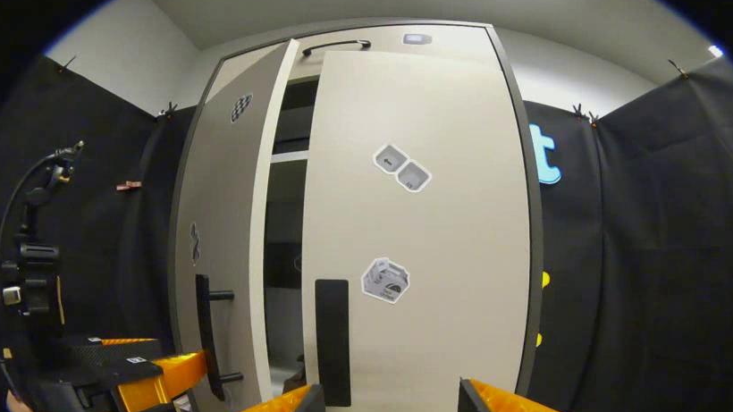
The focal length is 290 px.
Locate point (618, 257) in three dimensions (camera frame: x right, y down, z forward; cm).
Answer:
(91.9, 15.6, 73.0)

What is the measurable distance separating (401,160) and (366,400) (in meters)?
0.310

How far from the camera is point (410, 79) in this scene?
34.8 cm

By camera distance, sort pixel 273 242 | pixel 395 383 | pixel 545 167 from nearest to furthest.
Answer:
pixel 395 383
pixel 273 242
pixel 545 167

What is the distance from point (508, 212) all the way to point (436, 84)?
0.211 meters

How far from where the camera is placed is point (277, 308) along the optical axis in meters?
0.630

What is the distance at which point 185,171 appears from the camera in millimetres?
379

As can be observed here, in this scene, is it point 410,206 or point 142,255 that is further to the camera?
point 142,255

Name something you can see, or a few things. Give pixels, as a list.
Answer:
- booth wall (669, 270)

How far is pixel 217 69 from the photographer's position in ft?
1.474

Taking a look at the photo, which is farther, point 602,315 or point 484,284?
point 602,315

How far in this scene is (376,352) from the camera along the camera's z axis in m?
0.262

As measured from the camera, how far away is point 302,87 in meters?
0.436

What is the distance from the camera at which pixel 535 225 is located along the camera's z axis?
291 mm

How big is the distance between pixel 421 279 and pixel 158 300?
93.4 cm

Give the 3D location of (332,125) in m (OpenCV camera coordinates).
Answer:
(-0.041, -0.110, 0.328)

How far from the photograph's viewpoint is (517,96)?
0.340 meters

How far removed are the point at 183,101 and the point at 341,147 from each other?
1.137 meters
